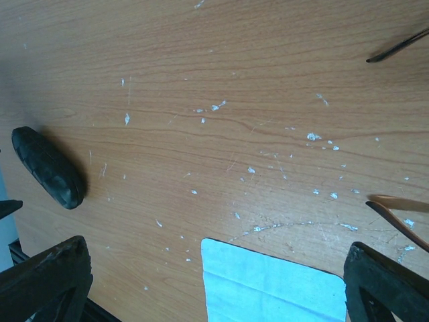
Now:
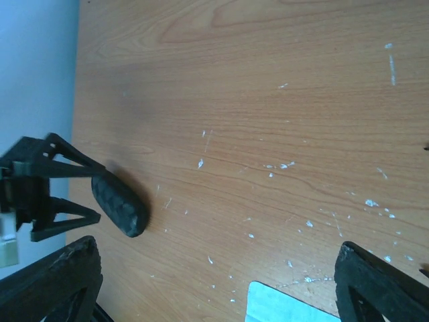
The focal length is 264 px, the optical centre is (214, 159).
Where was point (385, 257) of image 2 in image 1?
[332, 196]
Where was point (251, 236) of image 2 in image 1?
[194, 192]
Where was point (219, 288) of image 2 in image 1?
[173, 250]
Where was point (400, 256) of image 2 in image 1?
[347, 191]
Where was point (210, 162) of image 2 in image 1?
[136, 115]
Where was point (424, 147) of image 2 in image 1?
[367, 59]
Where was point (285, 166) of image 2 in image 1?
[216, 107]
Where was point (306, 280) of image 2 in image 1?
[256, 229]
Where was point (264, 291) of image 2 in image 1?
[216, 246]
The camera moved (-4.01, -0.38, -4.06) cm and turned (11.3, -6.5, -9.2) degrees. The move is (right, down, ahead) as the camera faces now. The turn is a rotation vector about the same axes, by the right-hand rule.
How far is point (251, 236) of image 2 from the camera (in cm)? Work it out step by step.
In image 1: (194, 192)
Lens distortion: small
Corrected for the turn = (194, 192) rotated by (-11.3, 6.5, 9.2) degrees = (214, 245)
Disparity in x = 214 - 251 = -37 px
Pixels from centre = 214 - 214 = 0 px
Depth = (focal length × move right - pixels from centre × move ahead) / disparity = (264 × (-4.01) - 0 × (-4.06)) / (-37) = (-1058.64 - 0) / (-37) = -1058.64 / (-37) = 28.6 cm
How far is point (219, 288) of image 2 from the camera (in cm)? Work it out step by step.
In image 1: (173, 250)
Lens distortion: small
Corrected for the turn = (173, 250) rotated by (-11.3, 6.5, 9.2) degrees = (181, 305)
Disparity in x = 181 - 219 = -38 px
Pixels from centre = 181 - 214 = -33 px
Depth = (focal length × move right - pixels from centre × move ahead) / disparity = (264 × (-4.01) - (-33) × (-4.06)) / (-38) = (-1058.64 - 133.98) / (-38) = -1192.62 / (-38) = 31.4 cm
